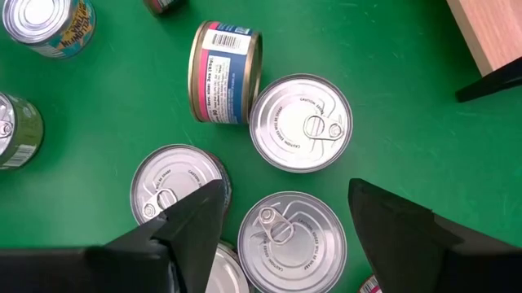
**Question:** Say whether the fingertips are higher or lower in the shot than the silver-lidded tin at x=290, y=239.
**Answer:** higher

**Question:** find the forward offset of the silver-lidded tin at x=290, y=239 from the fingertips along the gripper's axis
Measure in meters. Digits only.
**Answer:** 0.076

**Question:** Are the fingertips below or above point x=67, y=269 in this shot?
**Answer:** above

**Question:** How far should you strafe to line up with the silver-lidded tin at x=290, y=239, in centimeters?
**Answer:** right: 1.3

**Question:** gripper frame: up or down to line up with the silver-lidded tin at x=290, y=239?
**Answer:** down

